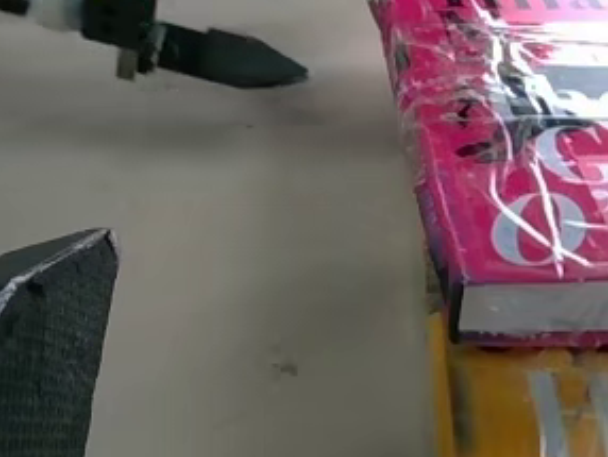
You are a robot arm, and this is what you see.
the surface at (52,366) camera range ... 8 centimetres
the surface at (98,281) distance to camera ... 10 centimetres
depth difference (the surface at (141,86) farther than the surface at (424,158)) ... 13 centimetres
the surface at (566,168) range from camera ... 26 centimetres
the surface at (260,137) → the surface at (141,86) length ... 7 centimetres
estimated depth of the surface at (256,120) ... 38 centimetres
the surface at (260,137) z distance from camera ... 37 centimetres
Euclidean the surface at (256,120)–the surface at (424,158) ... 13 centimetres
